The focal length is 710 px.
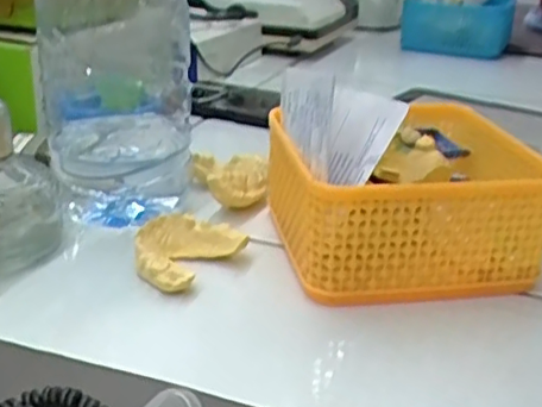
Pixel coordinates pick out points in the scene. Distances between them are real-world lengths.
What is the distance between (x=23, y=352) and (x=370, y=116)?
19.9 centimetres

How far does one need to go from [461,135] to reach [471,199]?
11.2cm

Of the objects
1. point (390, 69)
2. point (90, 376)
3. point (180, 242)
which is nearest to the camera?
point (90, 376)

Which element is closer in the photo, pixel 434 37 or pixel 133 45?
pixel 133 45

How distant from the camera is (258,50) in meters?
0.791

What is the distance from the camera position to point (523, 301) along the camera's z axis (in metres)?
0.359

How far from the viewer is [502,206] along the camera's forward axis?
13.36 inches

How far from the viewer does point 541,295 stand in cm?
36.3

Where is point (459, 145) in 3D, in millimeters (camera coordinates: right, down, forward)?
(119, -36, 445)

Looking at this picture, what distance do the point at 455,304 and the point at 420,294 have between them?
0.063ft

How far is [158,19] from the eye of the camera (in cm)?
40.4

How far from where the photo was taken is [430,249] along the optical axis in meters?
0.345

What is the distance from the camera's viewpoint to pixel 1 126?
364 mm

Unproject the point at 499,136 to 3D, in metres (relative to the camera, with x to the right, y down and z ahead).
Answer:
(0.133, -0.039, 0.410)

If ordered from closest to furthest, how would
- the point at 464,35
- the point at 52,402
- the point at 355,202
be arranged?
1. the point at 52,402
2. the point at 355,202
3. the point at 464,35

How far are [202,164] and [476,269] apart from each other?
20.3 centimetres

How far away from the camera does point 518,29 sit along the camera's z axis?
3.612 ft

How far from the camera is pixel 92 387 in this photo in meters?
0.293

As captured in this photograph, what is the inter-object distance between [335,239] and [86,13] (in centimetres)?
17.7

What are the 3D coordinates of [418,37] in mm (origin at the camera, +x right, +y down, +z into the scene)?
(180, -202, 860)

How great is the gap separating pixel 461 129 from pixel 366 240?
138mm

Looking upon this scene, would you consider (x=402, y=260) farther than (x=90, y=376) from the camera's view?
Yes

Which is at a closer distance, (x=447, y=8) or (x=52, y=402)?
(x=52, y=402)
